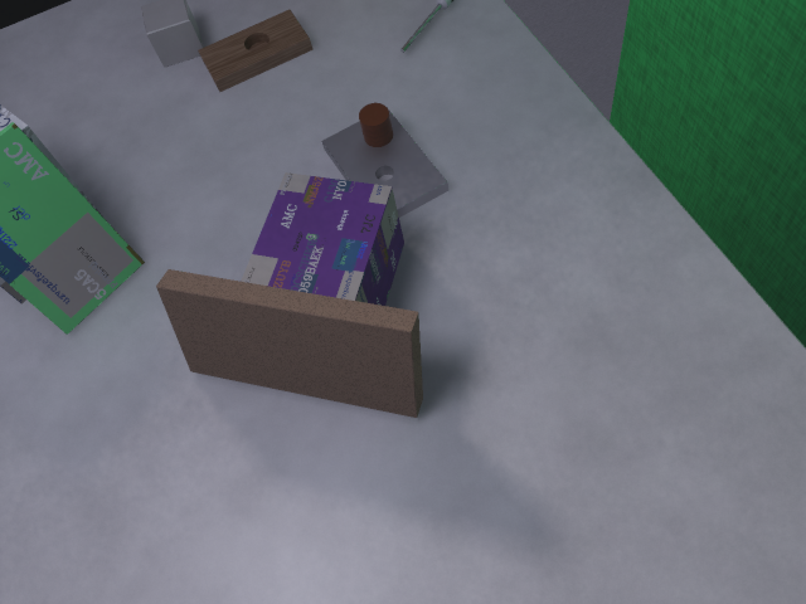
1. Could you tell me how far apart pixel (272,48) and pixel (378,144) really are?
15cm
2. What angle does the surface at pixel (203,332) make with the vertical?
16°
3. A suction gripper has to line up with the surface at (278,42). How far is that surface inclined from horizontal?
0°
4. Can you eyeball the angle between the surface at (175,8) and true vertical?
90°
